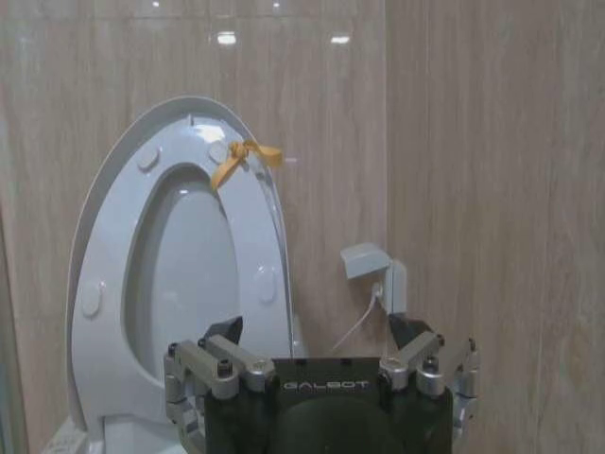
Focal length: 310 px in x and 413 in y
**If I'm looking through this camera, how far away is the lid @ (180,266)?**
59.5 cm.

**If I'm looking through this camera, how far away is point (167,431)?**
56.0 cm.

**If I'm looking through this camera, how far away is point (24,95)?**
80.8 cm.

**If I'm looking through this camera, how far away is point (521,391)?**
40.1 cm.

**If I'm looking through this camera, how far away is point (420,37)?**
66.7 cm.

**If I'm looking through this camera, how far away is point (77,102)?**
81.9 cm.

